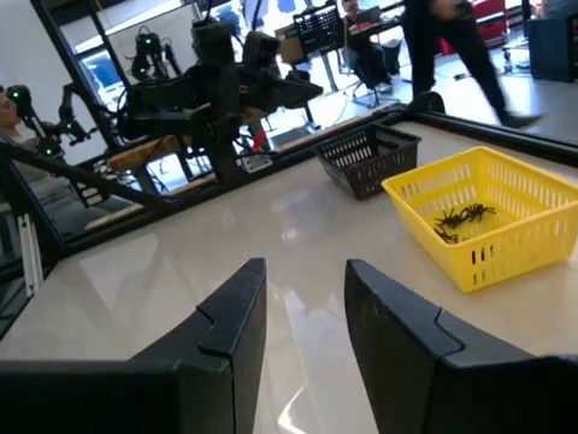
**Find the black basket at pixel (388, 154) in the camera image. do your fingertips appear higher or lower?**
lower

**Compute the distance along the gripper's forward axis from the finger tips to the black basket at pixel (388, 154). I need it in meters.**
about 0.414 m

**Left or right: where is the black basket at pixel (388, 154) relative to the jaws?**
right

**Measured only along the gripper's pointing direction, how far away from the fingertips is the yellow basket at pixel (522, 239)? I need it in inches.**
about 6.6 in

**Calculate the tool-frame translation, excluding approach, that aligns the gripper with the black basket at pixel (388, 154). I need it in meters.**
right by 0.137 m and down by 0.050 m

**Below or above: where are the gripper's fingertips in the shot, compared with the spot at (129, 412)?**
above

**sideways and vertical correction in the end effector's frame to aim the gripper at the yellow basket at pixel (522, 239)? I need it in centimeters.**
right by 17.1 cm and down by 6.1 cm

